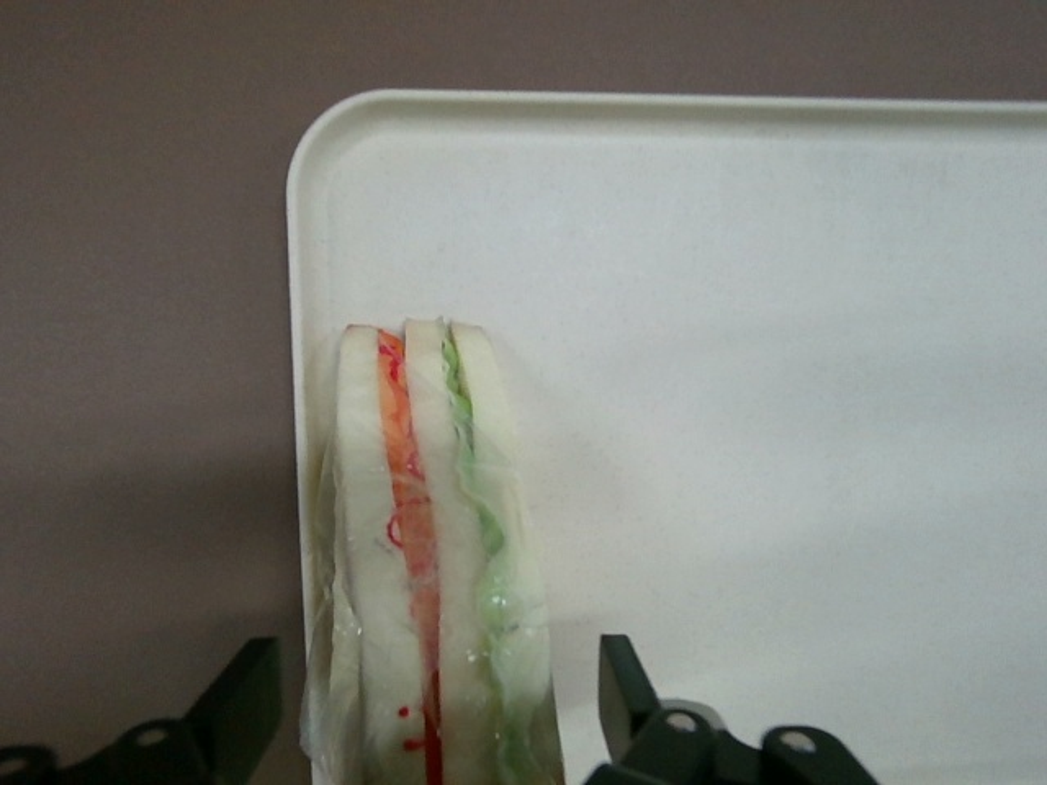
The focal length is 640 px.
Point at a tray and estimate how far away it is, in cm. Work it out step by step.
Position in the image: (736, 411)
Opposite edges: (666, 97), (666, 694)
Span in the image = 694 − 97 = 597 px
True span ≈ 21.9 cm
Distance from the camera = focal length × true span ÷ span in the image = 640 × 21.9 ÷ 597 = 23.5 cm
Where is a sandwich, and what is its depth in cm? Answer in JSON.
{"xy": [434, 573], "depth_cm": 15.2}
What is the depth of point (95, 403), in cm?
21.4
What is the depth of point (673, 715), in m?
0.112
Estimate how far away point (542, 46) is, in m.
0.229
